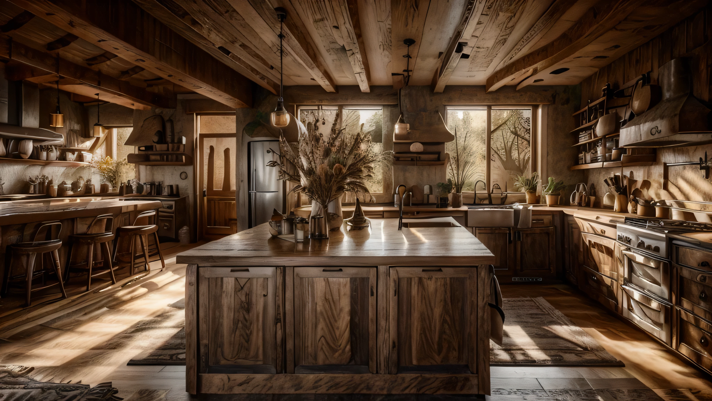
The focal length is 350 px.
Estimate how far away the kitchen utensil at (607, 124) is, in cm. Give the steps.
Edges: (616, 112), (597, 135)
Real size ≈ 36.5 cm
Apparent size = √((616 - 597)² + (135 - 112)²) = 30 px
Depth = focal length · real size / apparent size = 350 · 36.5 / 30 = 425.8 cm
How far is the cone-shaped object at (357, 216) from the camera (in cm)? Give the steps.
Edges: (356, 199), (369, 225)
Real size ≈ 25.9 cm
Apparent size = √((369 - 356)² + (225 - 199)²) = 29 px
Depth = focal length · real size / apparent size = 350 · 25.9 / 29 = 312.6 cm
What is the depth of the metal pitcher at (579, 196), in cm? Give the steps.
Edges: (580, 183), (581, 206)
Real size ≈ 33.6 cm
Apparent size = √((581 - 580)² + (206 - 183)²) = 23 px
Depth = focal length · real size / apparent size = 350 · 33.6 / 23 = 511.3 cm
